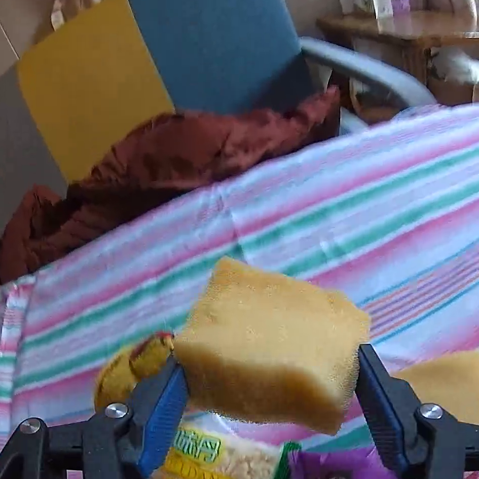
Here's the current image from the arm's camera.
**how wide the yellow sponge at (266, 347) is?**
Looks like 0.06 meters.

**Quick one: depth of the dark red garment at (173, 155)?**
Somewhere near 0.42 meters.

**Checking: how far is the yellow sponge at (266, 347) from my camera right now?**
0.10 meters, roughly.

